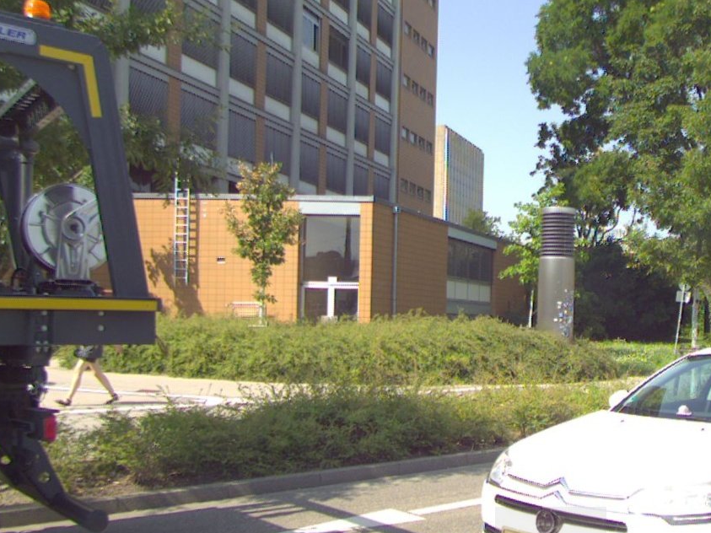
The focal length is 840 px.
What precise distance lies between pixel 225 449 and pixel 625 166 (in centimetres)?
3157

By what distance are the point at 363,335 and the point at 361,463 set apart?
1048 cm

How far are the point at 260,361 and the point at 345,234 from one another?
1283cm

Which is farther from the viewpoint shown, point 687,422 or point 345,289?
point 345,289

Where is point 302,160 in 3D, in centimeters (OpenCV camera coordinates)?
(-282, -557, 4750)

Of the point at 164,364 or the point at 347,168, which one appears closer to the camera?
the point at 164,364

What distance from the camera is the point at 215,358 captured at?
19.6 metres

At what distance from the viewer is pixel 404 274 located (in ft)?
93.8

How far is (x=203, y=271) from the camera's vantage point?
28.4 meters

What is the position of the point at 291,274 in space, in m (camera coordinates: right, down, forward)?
(-2.01, 0.27, 27.35)

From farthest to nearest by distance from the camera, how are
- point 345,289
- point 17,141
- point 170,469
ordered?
1. point 345,289
2. point 170,469
3. point 17,141

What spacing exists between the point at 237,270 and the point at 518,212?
9288mm

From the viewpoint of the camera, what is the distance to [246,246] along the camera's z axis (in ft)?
69.4

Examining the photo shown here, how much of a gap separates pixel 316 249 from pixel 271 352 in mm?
10346

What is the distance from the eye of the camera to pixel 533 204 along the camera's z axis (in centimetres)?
2562

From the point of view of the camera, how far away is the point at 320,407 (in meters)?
9.39

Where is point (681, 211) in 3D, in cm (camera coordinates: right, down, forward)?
(550, -90, 1376)

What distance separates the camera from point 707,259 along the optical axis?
45.8ft

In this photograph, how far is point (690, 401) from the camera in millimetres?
4931

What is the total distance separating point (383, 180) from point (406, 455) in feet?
161

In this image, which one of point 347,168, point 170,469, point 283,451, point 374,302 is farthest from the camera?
point 347,168

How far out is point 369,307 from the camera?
2646cm

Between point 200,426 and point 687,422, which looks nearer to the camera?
point 687,422
